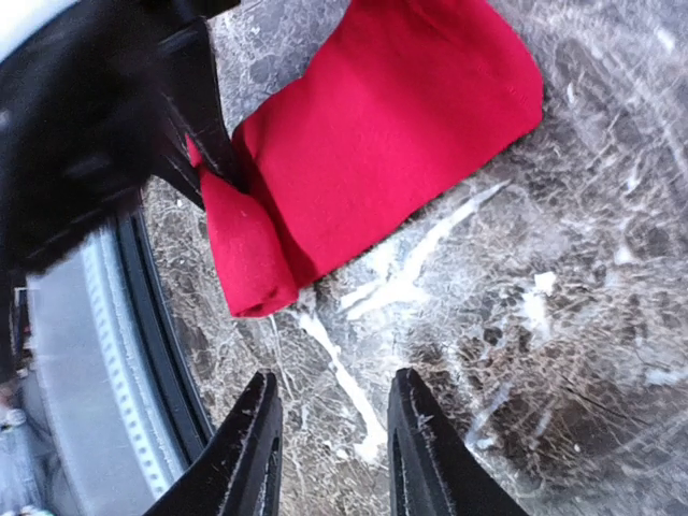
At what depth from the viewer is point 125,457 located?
0.25 metres

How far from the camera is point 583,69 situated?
0.08 metres

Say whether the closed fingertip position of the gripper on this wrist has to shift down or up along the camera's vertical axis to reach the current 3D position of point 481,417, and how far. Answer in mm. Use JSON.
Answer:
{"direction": "down", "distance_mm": 20}

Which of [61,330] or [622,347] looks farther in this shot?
[61,330]

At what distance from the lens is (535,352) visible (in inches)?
3.73

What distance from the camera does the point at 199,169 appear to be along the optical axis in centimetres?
13.7

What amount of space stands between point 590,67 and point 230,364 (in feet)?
0.63

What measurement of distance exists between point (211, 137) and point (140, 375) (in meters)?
0.19

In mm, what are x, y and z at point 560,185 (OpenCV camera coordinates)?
(66, -21, 91)

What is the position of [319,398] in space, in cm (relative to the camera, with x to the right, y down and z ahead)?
(-0.5, 5.5, 13.9)

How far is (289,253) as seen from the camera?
139mm

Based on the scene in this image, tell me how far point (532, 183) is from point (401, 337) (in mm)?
65

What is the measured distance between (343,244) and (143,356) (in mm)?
181

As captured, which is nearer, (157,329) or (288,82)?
(288,82)

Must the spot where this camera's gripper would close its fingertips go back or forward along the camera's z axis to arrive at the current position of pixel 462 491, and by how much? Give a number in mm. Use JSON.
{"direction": "back", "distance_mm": 39}

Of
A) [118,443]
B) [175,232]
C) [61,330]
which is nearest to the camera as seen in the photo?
[175,232]

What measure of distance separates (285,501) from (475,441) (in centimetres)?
10.2

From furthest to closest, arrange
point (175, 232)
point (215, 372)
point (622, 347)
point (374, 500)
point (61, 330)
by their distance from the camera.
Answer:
point (61, 330) → point (175, 232) → point (215, 372) → point (374, 500) → point (622, 347)

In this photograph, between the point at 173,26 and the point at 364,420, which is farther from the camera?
the point at 364,420

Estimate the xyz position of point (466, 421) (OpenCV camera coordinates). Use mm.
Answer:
(43, 53, 106)

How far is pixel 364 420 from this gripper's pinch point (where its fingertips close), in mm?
57

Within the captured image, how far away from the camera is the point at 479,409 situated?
104 millimetres

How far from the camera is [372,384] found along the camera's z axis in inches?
4.96

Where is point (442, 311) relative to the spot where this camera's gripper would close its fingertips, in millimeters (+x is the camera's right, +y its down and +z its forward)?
(33, -13, 32)

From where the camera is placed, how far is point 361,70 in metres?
0.12

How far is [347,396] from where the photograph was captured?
5.20 inches

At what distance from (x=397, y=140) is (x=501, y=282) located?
5.6 cm
